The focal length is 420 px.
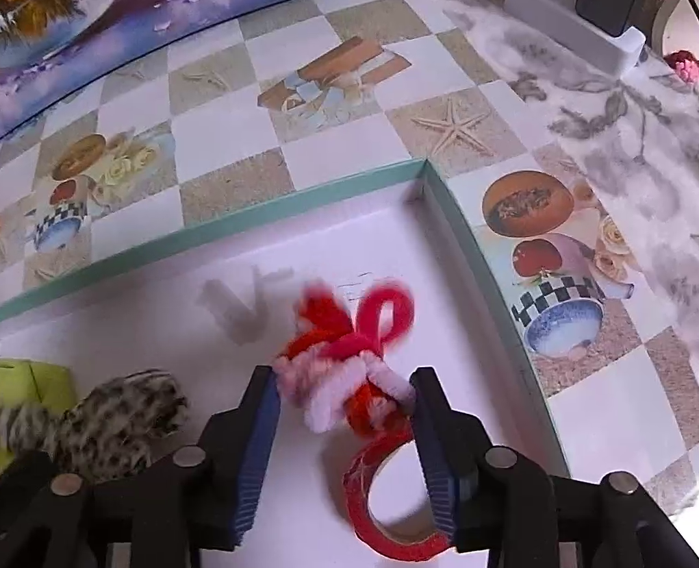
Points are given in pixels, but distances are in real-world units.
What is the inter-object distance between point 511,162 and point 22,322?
0.307m

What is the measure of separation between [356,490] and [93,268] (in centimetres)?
16.5

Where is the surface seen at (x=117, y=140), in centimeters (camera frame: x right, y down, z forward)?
(-17.1, -10.5, 26.3)

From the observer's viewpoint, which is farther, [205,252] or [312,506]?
[205,252]

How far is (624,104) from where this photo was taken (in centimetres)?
22.9

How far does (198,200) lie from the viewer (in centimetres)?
23.2

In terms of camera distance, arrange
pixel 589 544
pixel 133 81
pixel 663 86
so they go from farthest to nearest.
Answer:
pixel 133 81
pixel 663 86
pixel 589 544

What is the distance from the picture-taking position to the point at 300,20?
0.952 ft

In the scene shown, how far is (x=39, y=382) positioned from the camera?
0.185 meters

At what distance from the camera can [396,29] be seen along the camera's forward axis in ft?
0.895

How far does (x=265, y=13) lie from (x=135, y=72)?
12.4 centimetres

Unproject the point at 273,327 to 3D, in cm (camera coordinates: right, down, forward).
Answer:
(-3.5, 2.1, 19.4)

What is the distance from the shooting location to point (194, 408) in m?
0.181

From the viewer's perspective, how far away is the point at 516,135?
0.225m

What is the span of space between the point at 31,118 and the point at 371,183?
36.1 cm

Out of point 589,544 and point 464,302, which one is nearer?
point 589,544

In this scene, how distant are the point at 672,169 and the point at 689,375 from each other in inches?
5.25

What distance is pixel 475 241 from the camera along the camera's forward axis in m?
0.170

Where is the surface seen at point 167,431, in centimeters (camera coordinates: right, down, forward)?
(-7.4, 6.1, 15.3)

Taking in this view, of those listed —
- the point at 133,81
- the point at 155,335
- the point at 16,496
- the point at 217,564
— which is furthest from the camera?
the point at 133,81

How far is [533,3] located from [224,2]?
26.0 cm

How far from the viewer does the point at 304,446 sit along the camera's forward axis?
0.171m

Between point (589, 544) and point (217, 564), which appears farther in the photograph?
point (217, 564)
